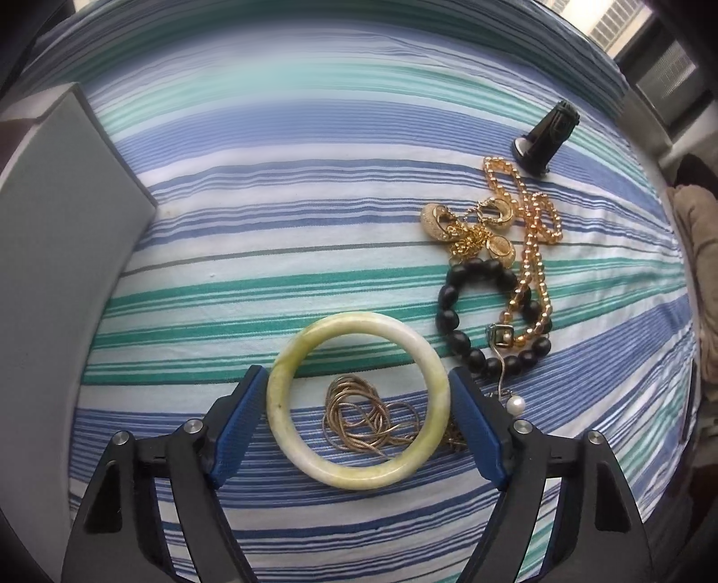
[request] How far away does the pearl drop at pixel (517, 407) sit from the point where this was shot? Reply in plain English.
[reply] Estimated at 4.9 inches.
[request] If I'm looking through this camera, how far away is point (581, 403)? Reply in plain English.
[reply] 5.4 inches, roughly.
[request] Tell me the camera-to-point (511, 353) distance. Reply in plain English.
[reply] It's 5.3 inches away.
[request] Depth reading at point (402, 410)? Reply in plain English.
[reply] Around 4.8 inches.
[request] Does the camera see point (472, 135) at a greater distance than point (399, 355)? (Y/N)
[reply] Y
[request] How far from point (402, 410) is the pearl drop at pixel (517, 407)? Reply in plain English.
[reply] That's roughly 2.6 inches.
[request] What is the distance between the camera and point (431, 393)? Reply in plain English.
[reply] It's about 4.1 inches away.
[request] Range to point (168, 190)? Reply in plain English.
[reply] Approximately 5.1 inches.
